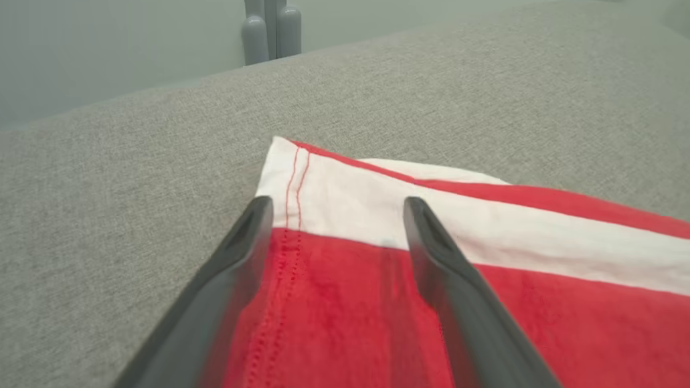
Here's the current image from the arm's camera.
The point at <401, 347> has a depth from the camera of 0.105 m.
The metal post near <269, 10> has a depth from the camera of 0.496 m.
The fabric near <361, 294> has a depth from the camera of 0.113 m.
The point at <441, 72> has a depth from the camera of 0.243 m.
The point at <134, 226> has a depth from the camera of 0.135 m.
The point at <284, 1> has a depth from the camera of 0.500 m.
